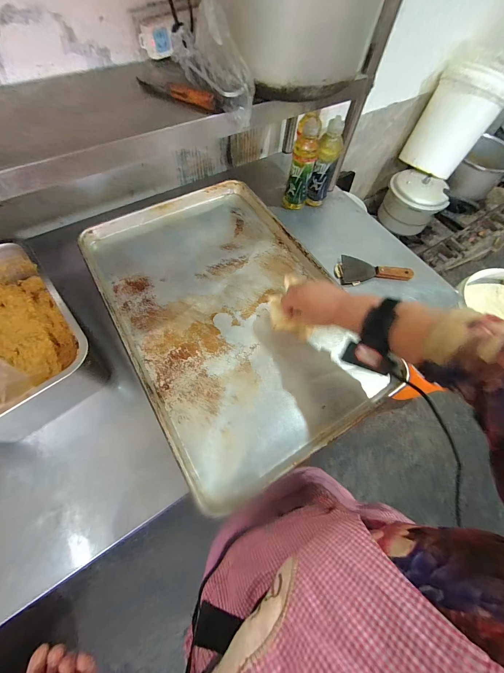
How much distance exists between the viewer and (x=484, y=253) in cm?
178.7

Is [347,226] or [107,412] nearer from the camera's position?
[107,412]

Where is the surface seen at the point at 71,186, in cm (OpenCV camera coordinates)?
(-49.0, -40.8, 71.6)

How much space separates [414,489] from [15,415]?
151.9 centimetres

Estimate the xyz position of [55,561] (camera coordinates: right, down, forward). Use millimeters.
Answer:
(-325, 373, 437)

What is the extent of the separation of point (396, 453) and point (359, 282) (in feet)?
3.33

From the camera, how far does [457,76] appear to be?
42.74 inches

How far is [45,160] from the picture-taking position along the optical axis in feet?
1.46

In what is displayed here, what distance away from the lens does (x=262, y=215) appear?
2.045 feet

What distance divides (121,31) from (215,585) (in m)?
1.04

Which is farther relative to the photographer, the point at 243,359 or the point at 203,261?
the point at 203,261

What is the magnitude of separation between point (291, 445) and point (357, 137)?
1.39 metres

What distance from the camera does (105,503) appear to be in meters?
0.48

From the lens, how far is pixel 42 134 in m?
0.45

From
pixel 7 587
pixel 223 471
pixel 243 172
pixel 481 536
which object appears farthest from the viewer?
pixel 243 172

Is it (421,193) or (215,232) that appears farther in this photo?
(421,193)

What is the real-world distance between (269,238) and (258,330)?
0.783ft

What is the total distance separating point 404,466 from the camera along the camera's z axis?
1273 mm

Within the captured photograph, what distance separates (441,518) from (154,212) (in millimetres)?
1623

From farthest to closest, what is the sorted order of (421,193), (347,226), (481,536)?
(421,193)
(347,226)
(481,536)

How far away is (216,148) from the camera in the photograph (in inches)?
34.46

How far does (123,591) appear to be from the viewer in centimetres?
99.8

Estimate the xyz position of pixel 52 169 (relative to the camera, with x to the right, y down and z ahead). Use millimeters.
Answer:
(-343, -287, 452)
